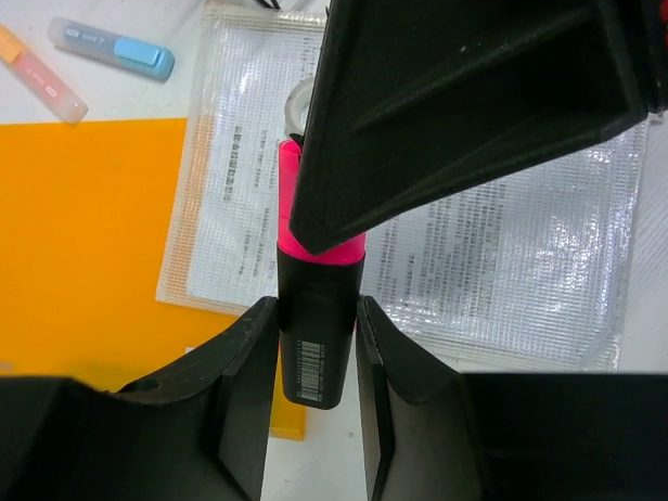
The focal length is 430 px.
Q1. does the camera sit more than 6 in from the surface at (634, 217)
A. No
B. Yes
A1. B

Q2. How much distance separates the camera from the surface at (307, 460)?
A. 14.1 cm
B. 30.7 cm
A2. B

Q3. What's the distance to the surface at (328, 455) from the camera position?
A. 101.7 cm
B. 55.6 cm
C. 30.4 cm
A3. C

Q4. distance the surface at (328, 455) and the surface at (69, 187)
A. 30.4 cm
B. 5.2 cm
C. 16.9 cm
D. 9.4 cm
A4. A

